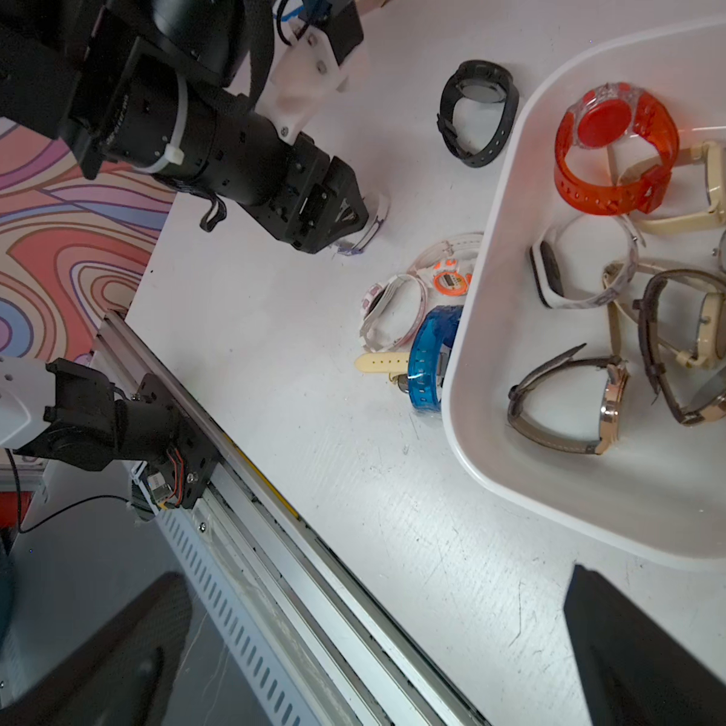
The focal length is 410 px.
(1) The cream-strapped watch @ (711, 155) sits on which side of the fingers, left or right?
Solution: Right
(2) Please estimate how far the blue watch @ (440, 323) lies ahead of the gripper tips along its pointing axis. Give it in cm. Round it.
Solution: 19 cm
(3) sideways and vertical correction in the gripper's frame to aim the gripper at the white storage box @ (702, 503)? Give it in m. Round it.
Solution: Right: 0.17 m, then down: 0.07 m
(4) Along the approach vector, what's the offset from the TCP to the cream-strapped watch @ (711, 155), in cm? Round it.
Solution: 19 cm
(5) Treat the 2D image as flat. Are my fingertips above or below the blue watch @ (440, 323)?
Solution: Below
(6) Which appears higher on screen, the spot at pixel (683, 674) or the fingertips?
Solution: The fingertips
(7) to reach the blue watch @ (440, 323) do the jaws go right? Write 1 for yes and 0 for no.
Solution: 1
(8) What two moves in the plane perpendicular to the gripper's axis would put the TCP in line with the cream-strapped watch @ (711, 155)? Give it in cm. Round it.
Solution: Right: 18 cm, then up: 8 cm
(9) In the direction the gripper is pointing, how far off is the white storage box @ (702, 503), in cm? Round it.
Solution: 10 cm
